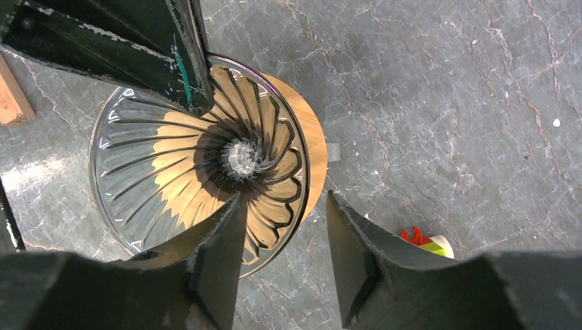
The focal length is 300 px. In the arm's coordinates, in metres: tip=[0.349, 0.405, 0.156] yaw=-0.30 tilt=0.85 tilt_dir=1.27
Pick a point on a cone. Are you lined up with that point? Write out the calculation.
Cone: at (199, 159)
Going straight down, the gripper lands at: (286, 197)
Gap right in the image ≈ -0.056 m
Gap up in the image ≈ 0.020 m
Image right, in the arm's axes = (cos(yaw), sin(yaw)) = (cos(-0.30), sin(-0.30)) = (0.955, -0.296)
Image up, in the arm's axes = (-sin(yaw), cos(yaw)) = (0.296, 0.955)
Move = gap right × image right + gap up × image up = -0.056 × (0.955, -0.296) + 0.020 × (0.296, 0.955) = (-0.048, 0.036) m
New position = tip + move = (0.349, 0.405) + (-0.048, 0.036) = (0.301, 0.441) m
Distance to move = √((-0.048)² + 0.036²) = 0.060 m
Lined up (within 0.02 m)? 0.060 ≥ 0.02, so no
